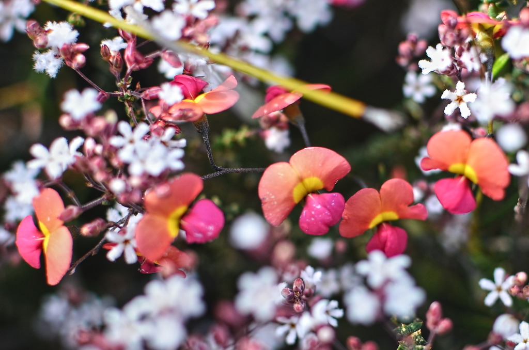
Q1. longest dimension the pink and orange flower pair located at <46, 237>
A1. 0.6 in

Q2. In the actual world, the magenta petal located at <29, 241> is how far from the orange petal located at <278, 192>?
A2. 1.6 in

